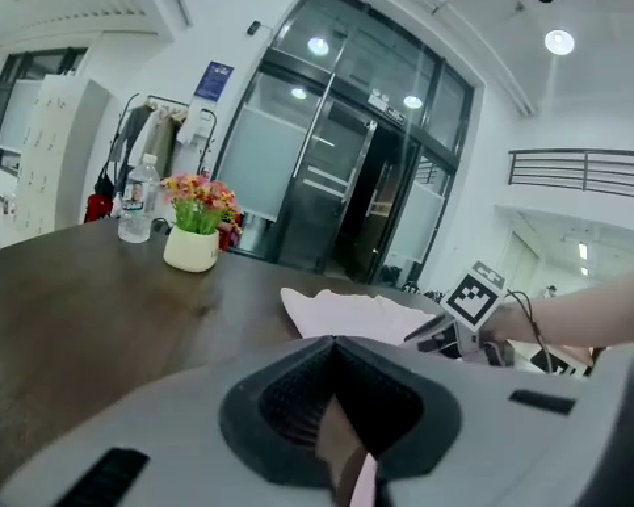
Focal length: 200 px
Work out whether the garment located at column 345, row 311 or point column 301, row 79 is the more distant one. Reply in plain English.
Looking at the garment located at column 345, row 311 and point column 301, row 79, the one further back is point column 301, row 79.

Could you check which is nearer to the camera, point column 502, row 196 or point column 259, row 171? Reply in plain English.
Weighing point column 502, row 196 against point column 259, row 171 for camera distance, the nearer is point column 259, row 171.

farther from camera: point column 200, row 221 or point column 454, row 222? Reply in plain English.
For point column 200, row 221 versus point column 454, row 222, the deeper object is point column 454, row 222.

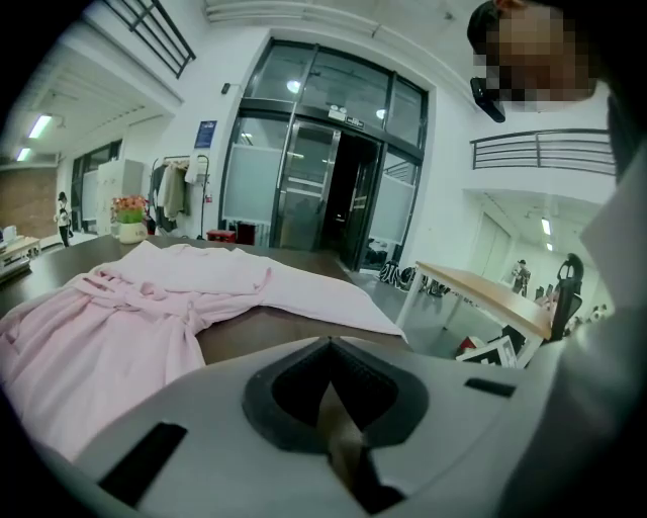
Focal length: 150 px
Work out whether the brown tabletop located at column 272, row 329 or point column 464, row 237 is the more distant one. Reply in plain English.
Looking at the brown tabletop located at column 272, row 329 and point column 464, row 237, the one further back is point column 464, row 237.

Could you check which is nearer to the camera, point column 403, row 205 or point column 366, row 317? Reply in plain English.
Weighing point column 403, row 205 against point column 366, row 317 for camera distance, the nearer is point column 366, row 317.

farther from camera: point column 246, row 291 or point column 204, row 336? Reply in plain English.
For point column 246, row 291 versus point column 204, row 336, the deeper object is point column 246, row 291.

